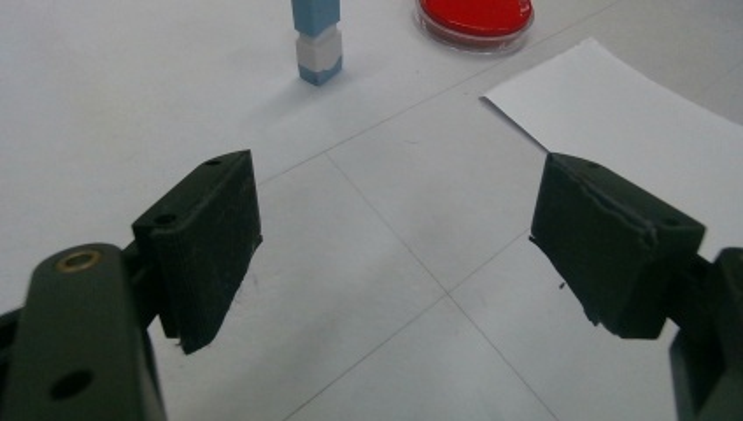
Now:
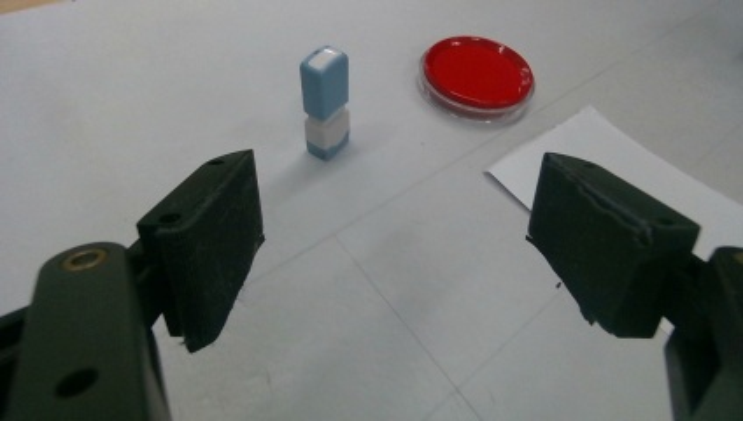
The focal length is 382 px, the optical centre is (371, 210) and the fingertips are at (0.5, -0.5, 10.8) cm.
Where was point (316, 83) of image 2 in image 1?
[306, 1]
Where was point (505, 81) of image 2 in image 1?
[503, 8]
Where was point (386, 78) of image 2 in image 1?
[381, 11]
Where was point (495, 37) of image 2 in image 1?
out of view
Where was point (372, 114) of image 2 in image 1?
[366, 44]
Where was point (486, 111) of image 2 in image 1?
[483, 39]
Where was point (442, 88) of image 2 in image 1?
[437, 16]
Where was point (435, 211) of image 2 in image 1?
[429, 132]
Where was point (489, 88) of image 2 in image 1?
[487, 15]
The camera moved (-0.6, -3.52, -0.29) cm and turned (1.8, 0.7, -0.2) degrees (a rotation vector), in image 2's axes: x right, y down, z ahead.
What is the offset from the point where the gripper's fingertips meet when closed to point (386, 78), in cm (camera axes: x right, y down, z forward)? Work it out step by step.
Same point in image 1: (381, 11)
Lens distortion: small
Corrected for the turn = (381, 11) rotated by (-1.8, -0.7, 0.2) degrees = (377, 26)
Parallax in y = 26 - 78 = -52 px
Pixels from centre = 26 - 210 = -184 px
Depth = (focal length × move down - pixels from centre × move ahead) / parallax = (382 × (-3.52) - (-184) × (-0.29)) / (-52) = (-1344.64 - 53.36) / (-52) = -1398 / (-52) = 26.9 cm
Right of the camera = (x - centre x) × depth / focal length = (386 - 371) × 26.9 / 382 = 1.1 cm
Down from the camera = (y - centre y) × depth / focal length = (78 - 210) × 26.9 / 382 = -9.3 cm
Offset = (right, down, depth) - fingertips = (1.1, -9.3, 26.9) - (0.5, -0.5, 10.8) = (0.6, -8.8, 16.1) cm
Between the fingers? no
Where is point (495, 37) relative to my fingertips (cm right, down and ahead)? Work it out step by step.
Same point in image 1: out of view, so can't triangulate
Depth ≈ 30.7 cm
Right of the camera = (x - centre x) × depth / focal length = (495 - 371) × 30.7 / 382 = 10.0 cm
Down from the camera = (y - centre y) × depth / focal length = (37 - 210) × 30.7 / 382 = -13.9 cm
Offset = (right, down, depth) - fingertips = (10.0, -13.9, 30.7) - (0.5, -0.5, 10.8) = (9.5, -13.4, 19.9) cm
Between the fingers? no
